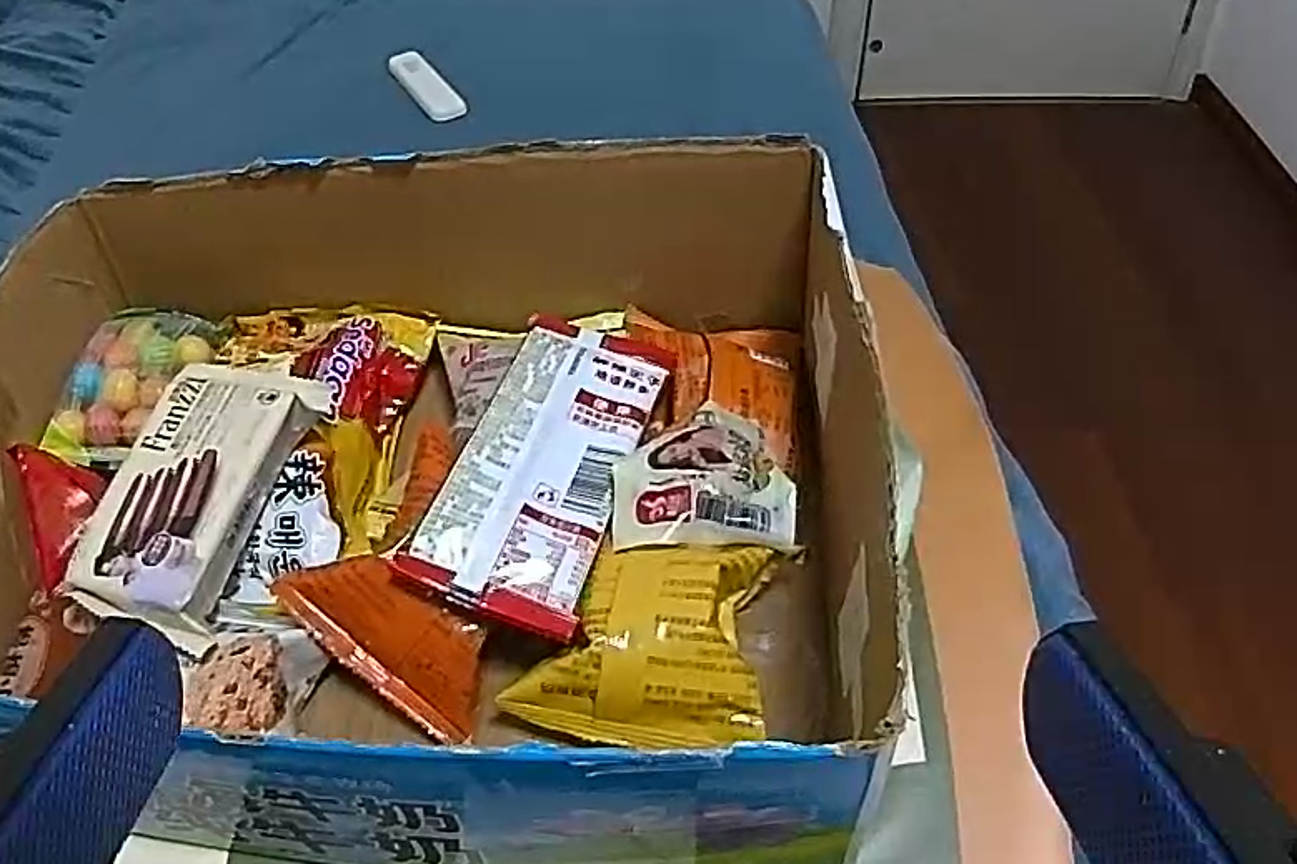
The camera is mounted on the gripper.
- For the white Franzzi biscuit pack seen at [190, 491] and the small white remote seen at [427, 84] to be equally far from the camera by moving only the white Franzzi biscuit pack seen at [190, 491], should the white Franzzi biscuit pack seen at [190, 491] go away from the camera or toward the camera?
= away from the camera
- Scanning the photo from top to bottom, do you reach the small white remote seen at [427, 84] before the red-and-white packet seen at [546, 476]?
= yes
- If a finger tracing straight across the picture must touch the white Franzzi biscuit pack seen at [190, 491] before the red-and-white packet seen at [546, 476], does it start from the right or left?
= left
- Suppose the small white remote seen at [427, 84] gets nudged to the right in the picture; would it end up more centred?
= yes
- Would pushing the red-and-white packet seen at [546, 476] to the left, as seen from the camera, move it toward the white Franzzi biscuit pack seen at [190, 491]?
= yes
